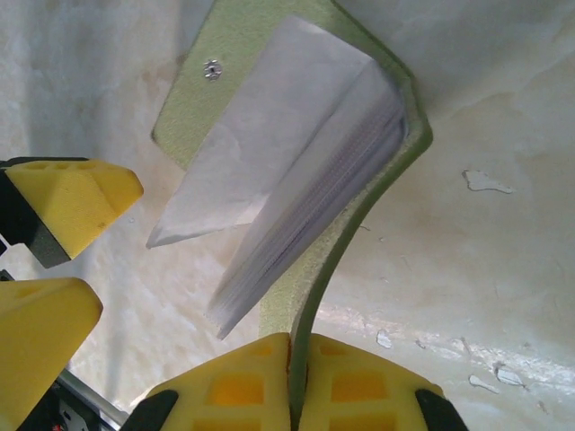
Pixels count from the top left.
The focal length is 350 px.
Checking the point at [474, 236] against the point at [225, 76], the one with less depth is the point at [474, 236].
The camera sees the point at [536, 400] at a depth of 12.4 cm.
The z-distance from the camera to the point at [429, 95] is 13.3 cm.
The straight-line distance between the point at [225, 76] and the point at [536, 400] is 17.9 cm.
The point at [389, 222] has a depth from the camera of 14.8 cm.
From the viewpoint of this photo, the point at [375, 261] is 15.3 cm away.
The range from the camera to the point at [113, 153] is 26.6 cm.
